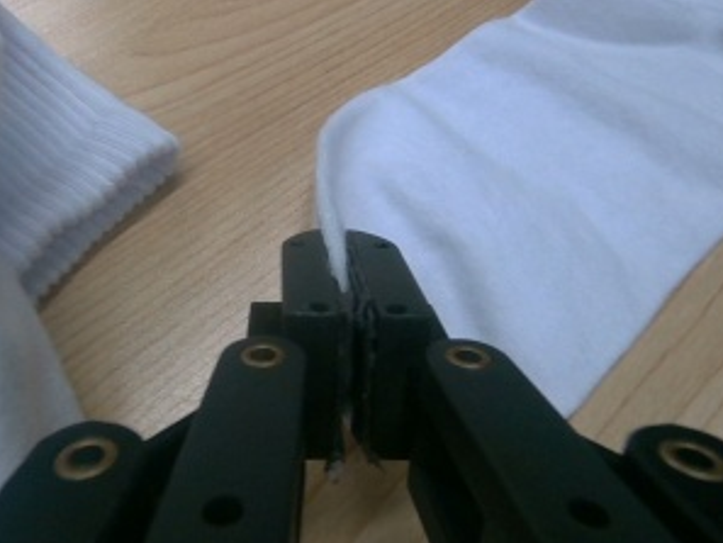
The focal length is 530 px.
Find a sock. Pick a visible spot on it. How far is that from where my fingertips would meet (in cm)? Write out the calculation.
Where the fingertips would meet: at (322, 267), depth: about 10.8 cm
Sock: at (556, 164), depth: about 12.4 cm
Forward = object depth - fingertip depth = 12.4 - 10.8 = 1.6 cm
Right of the fingertips: about 5.6 cm
Down from the fingertips: about -2.5 cm
Straight-line distance = sqrt(forward^2 + right^2 + down^2) = sqrt(1.6^2 + 5.6^2 + (-2.5)^2) = 6.3 cm
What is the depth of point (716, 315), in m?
0.119
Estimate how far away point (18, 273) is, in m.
0.106
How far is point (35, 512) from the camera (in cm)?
5.2
